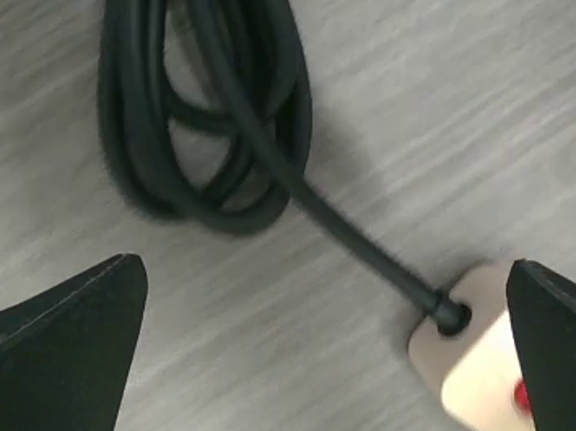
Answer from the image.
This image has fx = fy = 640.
> If I'm looking through this camera, how far away is pixel (262, 381)? Use cm. A rough figure will do. Format: JSON
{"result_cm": 22}
> What's the range from the camera to pixel (461, 236)? Use cm. A rough figure will do. Format: JSON
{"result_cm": 21}
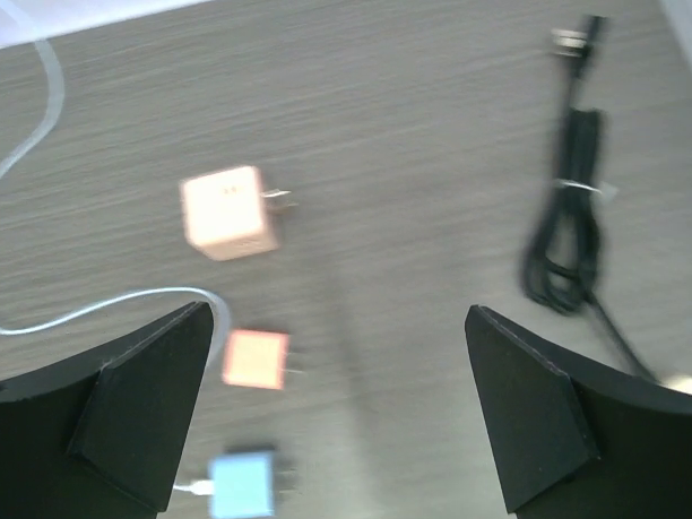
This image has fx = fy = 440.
> If I'm looking through this camera, how far away is pixel (259, 492)? Use cm. A rough figure will do. Format: JSON
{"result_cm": 31}
> What's the range from the camera to pixel (210, 233)? Use cm. A rough figure will do. Format: JSON
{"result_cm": 33}
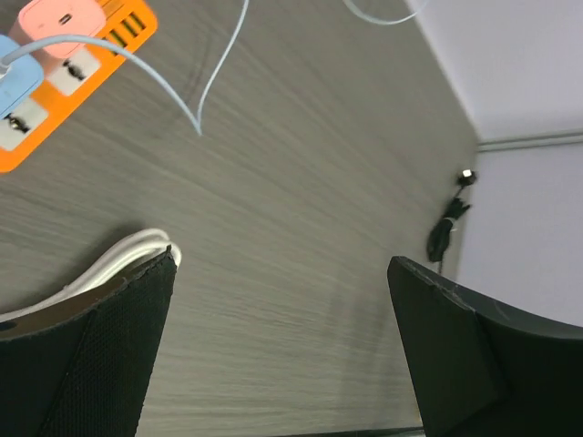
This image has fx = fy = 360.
> If I'm looking through this camera, how far away is pixel (182, 214)? Use cm. A rough figure will do. Format: JSON
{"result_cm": 32}
> What's the range from the camera to pixel (493, 310)? Use cm. A rough figure will do. Format: JSON
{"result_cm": 9}
